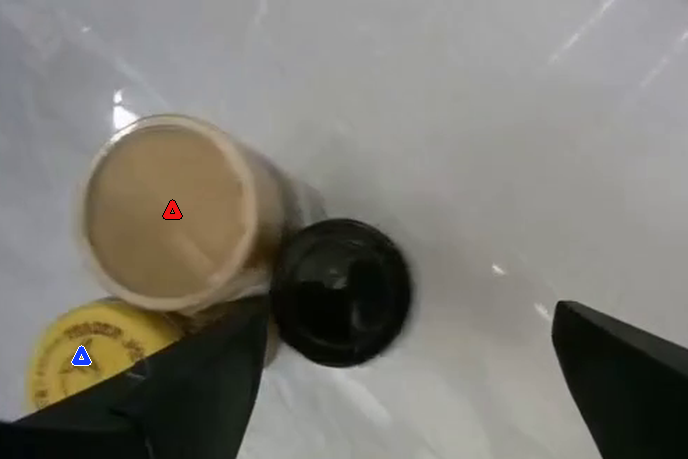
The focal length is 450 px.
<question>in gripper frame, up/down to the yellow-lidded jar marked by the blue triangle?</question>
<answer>down 2.3 centimetres</answer>
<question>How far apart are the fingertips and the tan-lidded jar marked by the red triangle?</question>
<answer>~8.2 centimetres</answer>
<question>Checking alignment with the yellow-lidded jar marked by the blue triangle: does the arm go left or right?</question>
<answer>left</answer>
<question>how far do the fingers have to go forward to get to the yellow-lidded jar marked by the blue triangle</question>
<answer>~2.1 centimetres</answer>
